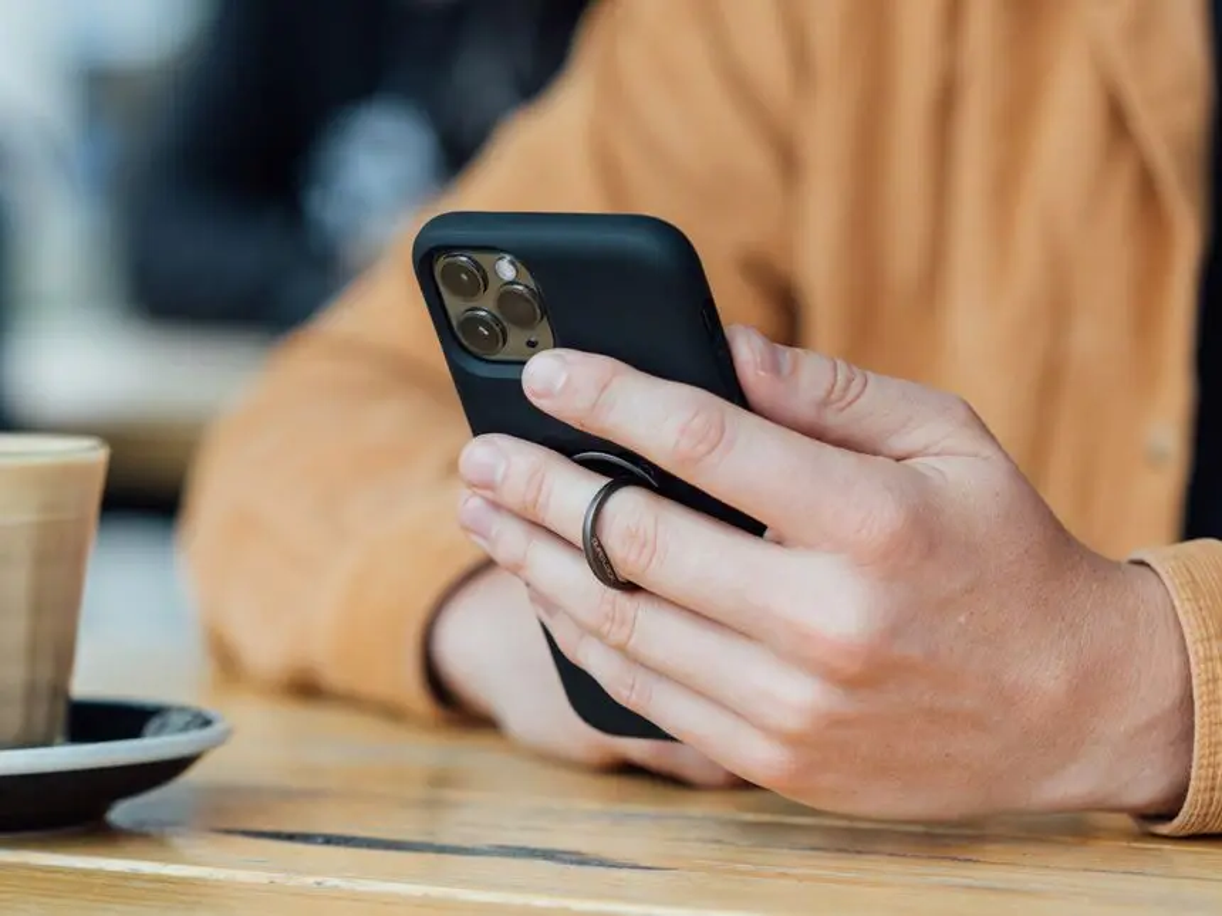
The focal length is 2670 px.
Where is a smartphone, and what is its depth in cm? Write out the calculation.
Position in the image: (574, 310)
Endpoints: (536, 216), (668, 736)
Span in pixels = sqrt((668 - 536)^2 + (736 - 216)^2) = 536 px
True span: about 13.7 cm
Depth = focal length * true span / span in pixels = 2670 * 13.7 / 536 = 68.2 cm
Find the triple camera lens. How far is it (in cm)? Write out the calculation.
Position in the image: (493, 315)
Endpoints: (441, 263), (533, 345)
Span in pixels = sqrt((533 - 441)^2 + (345 - 263)^2) = 123 px
True span: about 3.2 cm
Depth = focal length * true span / span in pixels = 2670 * 3.2 / 123 = 69.5 cm
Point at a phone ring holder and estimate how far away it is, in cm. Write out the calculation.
Position in the image: (596, 510)
Endpoints: (603, 584), (614, 455)
Span in pixels = sqrt((614 - 603)^2 + (584 - 455)^2) = 129 px
True span: about 3.4 cm
Depth = focal length * true span / span in pixels = 2670 * 3.4 / 129 = 70.4 cm
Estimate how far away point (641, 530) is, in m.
0.690
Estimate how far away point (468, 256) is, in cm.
68.4
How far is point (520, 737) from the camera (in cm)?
85.2
